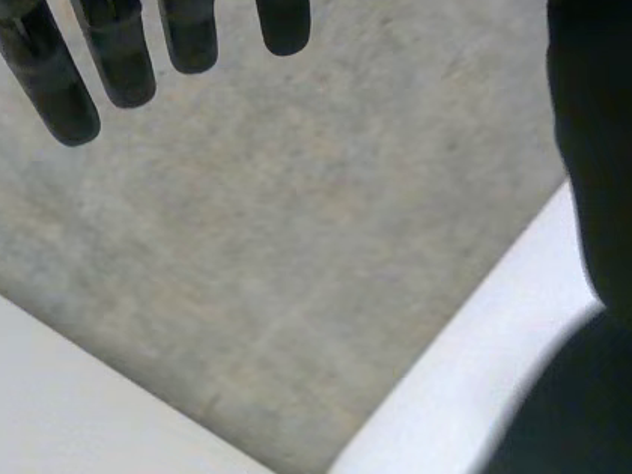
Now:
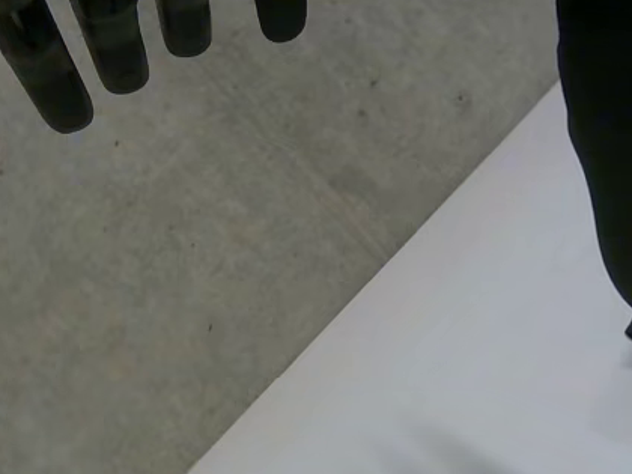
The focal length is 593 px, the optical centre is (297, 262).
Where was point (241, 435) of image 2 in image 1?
[512, 277]
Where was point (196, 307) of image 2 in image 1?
[431, 123]
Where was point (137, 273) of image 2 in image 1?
[351, 89]
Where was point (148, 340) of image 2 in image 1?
[376, 174]
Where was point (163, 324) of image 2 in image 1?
[392, 150]
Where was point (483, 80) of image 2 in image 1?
out of view
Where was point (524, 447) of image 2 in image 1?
out of view
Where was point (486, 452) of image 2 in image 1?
out of view
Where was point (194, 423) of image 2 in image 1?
[446, 269]
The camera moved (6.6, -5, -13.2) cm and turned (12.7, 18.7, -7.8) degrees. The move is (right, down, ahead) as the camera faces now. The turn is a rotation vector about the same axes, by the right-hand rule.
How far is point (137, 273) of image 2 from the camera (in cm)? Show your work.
Match in image 1: (351, 89)
Lens distortion: small
Corrected for the turn = (351, 89) rotated by (-12.7, -18.7, 7.8) degrees = (170, 219)
Disparity in y = 219 − 273 = -54 px
Pixels from centre = 219 − 262 = -43 px
Depth = (focal length × move down − pixels from centre × move ahead) ÷ disparity = (593 × (-5) − (-43) × (-13.2)) ÷ (-54) = (-2965 − 567.6) ÷ (-54) = -3532.6 ÷ (-54) = 65.4 cm
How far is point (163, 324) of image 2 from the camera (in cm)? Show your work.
Match in image 1: (392, 150)
Lens distortion: small
Corrected for the turn = (392, 150) rotated by (-12.7, -18.7, 7.8) degrees = (202, 284)
Disparity in y = 284 − 324 = -40 px
Pixels from centre = 284 − 262 = 22 px
Depth = (focal length × move down − pixels from centre × move ahead) ÷ disparity = (593 × (-5) − 22 × (-13.2)) ÷ (-40) = (-2965 − (-290.4)) ÷ (-40) = -2674.6 ÷ (-40) = 66.9 cm
